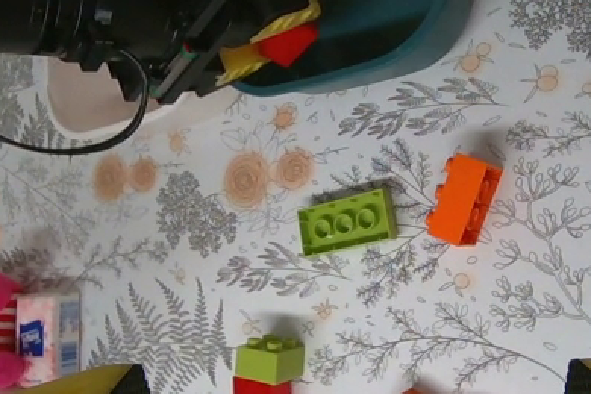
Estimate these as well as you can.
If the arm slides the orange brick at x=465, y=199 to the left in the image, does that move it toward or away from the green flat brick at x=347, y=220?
toward
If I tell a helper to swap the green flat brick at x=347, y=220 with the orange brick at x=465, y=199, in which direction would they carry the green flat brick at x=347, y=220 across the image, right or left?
right
